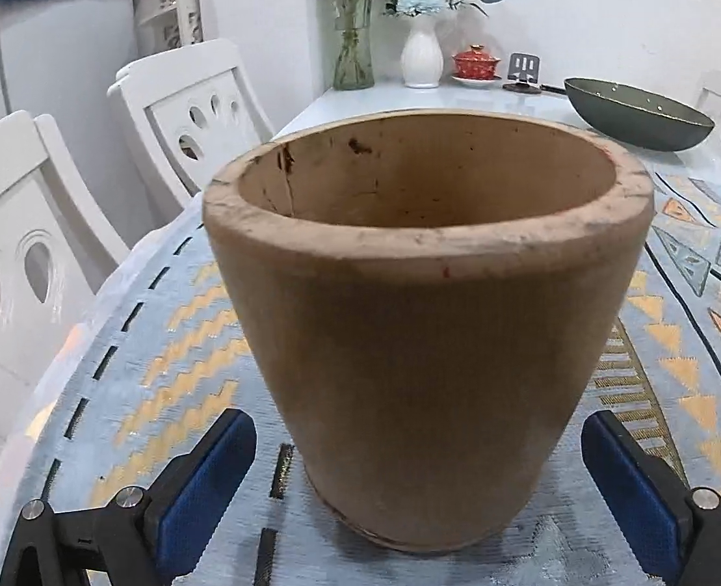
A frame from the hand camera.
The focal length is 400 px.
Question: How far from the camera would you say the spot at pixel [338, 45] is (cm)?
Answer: 77.2 centimetres from the camera.

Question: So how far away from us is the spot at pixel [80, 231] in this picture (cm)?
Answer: It's 33.4 centimetres away.

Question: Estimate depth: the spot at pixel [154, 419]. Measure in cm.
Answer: I'd estimate 17.5 centimetres.

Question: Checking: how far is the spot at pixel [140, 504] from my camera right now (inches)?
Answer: Around 2.7 inches.

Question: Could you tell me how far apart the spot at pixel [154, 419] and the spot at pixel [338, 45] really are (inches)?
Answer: Roughly 33.7 inches in a straight line.

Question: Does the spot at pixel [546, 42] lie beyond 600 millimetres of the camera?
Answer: Yes

